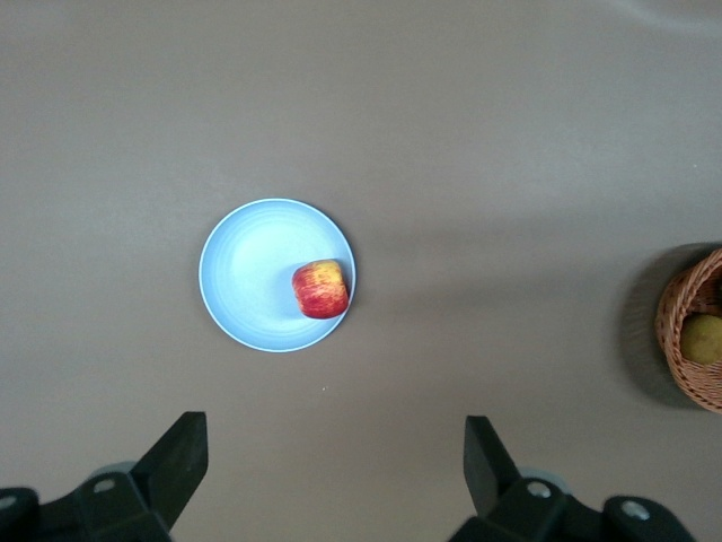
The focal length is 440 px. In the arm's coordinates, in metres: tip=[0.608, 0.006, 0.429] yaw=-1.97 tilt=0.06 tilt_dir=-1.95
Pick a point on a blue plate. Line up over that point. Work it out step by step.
Blue plate: at (254, 251)
Spot straight below the gripper: (337, 302)
Gap right in the picture ≈ -0.106 m
Gap up in the picture ≈ 0.061 m
Picture right, in the arm's axes = (cos(yaw), sin(yaw)) = (cos(-1.97), sin(-1.97)) = (-0.389, -0.921)
Picture up, in the arm's axes = (-sin(yaw), cos(yaw)) = (0.921, -0.389)
Move = gap right * picture right + gap up * picture up = -0.106 * (-0.389, -0.921) + 0.061 * (0.921, -0.389) = (0.097, 0.074) m
Target = tip + move = (0.608, 0.006) + (0.097, 0.074) = (0.705, 0.080) m
Length of the move = sqrt(0.097^2 + 0.074^2) = 0.122 m
Already lined up (within 0.02 m)? 0.122 >= 0.02, so no
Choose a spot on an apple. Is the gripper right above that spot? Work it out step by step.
Apple: at (319, 288)
Spot straight below the gripper: (337, 302)
Gap right in the picture ≈ -0.019 m
Gap up in the picture ≈ 0.018 m
Picture right, in the arm's axes = (cos(yaw), sin(yaw)) = (cos(-1.97), sin(-1.97)) = (-0.389, -0.921)
Picture up, in the arm's axes = (-sin(yaw), cos(yaw)) = (0.921, -0.389)
Move = gap right * picture right + gap up * picture up = -0.019 * (-0.389, -0.921) + 0.018 * (0.921, -0.389) = (0.024, 0.010) m
Target = tip + move = (0.608, 0.006) + (0.024, 0.010) = (0.632, 0.016) m
Length of the move = sqrt(0.024^2 + 0.010^2) = 0.026 m
Lined up (within 0.02 m)? 0.026 >= 0.02, so no
